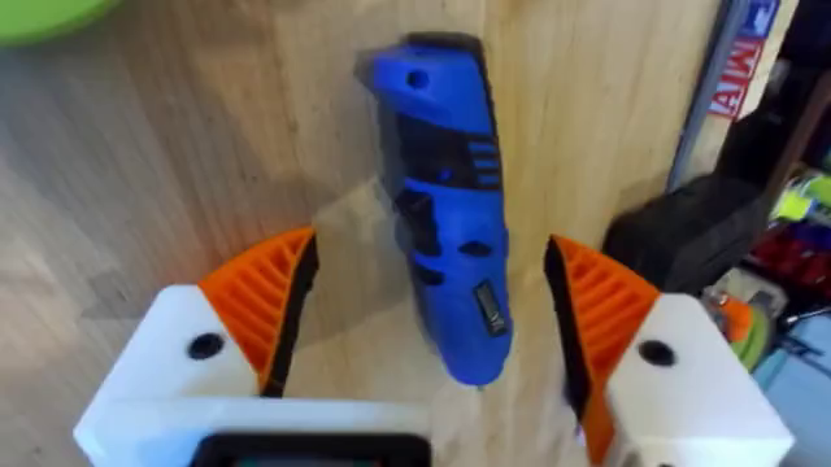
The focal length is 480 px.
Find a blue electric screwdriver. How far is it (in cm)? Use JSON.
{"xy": [429, 71], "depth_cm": 15.6}
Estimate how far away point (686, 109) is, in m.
0.365
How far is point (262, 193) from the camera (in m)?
0.177
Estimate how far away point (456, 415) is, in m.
0.363
